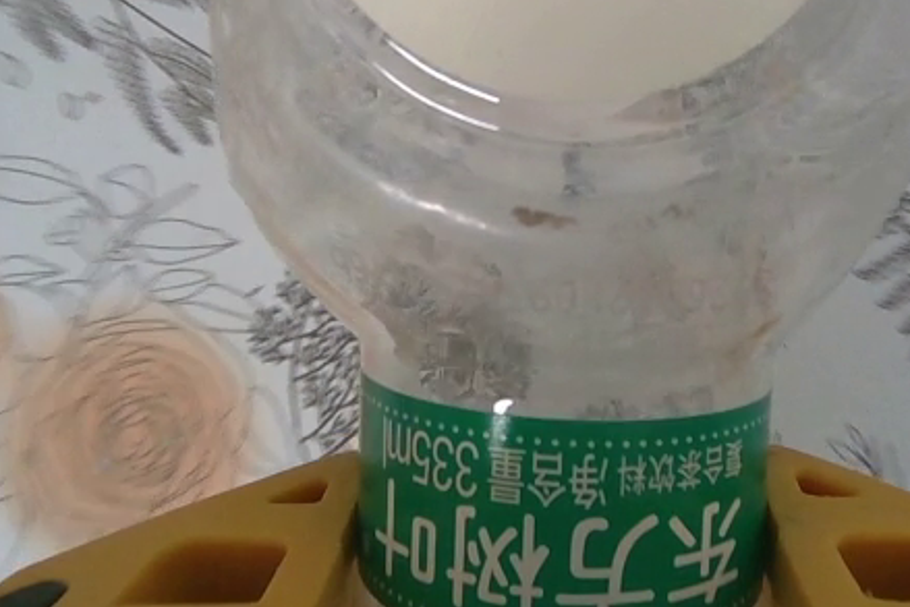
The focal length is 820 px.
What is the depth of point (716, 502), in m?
0.07
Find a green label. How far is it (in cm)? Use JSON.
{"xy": [525, 537], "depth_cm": 6.6}
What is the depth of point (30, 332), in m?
0.14
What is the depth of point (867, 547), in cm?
7.1
